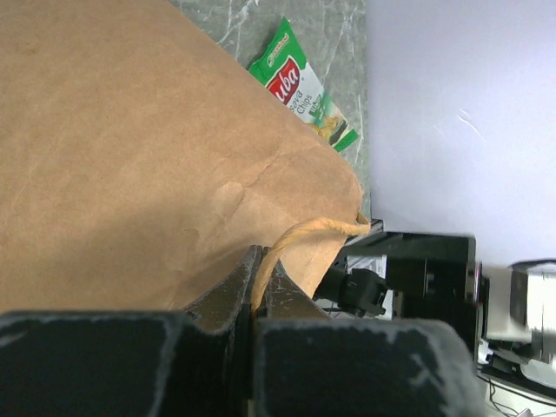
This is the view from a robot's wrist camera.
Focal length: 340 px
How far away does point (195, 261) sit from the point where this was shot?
0.160m
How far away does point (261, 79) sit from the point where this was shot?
0.536m
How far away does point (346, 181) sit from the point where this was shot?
0.186m
